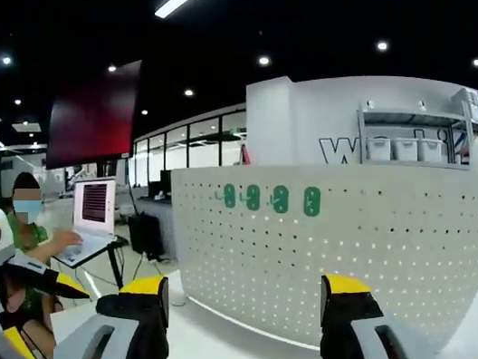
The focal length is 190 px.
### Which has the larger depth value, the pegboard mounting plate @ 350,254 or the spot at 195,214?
The spot at 195,214

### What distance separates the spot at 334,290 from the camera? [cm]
8.0 centimetres

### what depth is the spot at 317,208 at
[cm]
26.6 centimetres

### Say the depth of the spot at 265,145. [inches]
106.2 inches

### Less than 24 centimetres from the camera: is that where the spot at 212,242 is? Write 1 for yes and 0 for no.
0

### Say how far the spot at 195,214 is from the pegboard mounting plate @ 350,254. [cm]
32.6 centimetres

